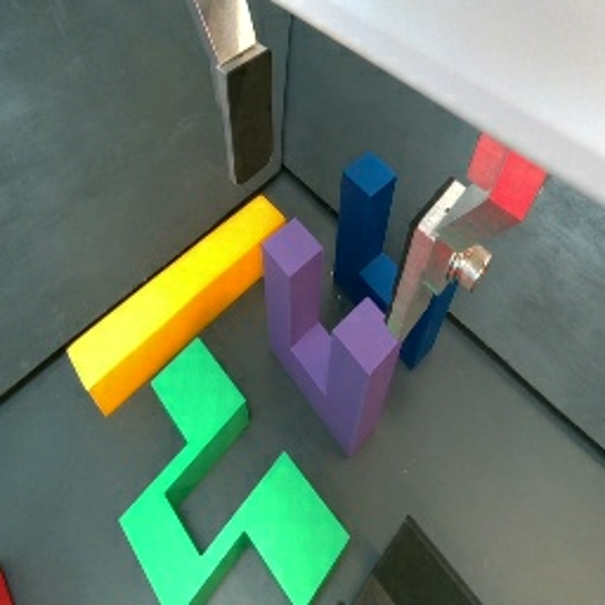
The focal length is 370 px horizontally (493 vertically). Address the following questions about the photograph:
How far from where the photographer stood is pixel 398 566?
23.3 cm

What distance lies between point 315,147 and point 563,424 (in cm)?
30.6

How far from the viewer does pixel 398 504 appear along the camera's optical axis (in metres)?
0.269

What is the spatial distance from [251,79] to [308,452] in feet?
0.719

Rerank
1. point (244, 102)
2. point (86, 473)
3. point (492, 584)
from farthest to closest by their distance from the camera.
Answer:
point (86, 473)
point (492, 584)
point (244, 102)

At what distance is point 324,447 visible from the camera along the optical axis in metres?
0.289

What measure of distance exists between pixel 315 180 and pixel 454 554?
298 mm

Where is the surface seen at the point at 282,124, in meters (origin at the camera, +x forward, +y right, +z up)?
(0.433, -0.015, 0.159)

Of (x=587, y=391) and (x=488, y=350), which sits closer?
(x=587, y=391)

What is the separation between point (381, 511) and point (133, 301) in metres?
0.231

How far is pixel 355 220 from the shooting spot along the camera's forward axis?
11.66 inches

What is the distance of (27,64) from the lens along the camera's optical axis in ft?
0.962

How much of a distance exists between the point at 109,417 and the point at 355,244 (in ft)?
0.748

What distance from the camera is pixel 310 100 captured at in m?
0.415

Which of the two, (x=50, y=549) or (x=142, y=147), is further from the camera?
(x=142, y=147)

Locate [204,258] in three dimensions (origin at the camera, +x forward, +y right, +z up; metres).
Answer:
(0.328, -0.080, 0.031)

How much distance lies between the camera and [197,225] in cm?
38.2

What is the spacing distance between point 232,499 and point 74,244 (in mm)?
214

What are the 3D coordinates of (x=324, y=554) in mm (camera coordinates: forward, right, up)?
(228, 18, -116)

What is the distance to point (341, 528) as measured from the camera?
0.768 ft

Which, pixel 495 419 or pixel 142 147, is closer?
pixel 495 419

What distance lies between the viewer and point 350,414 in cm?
24.8

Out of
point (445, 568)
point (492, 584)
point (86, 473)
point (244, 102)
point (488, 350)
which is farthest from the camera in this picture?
point (488, 350)
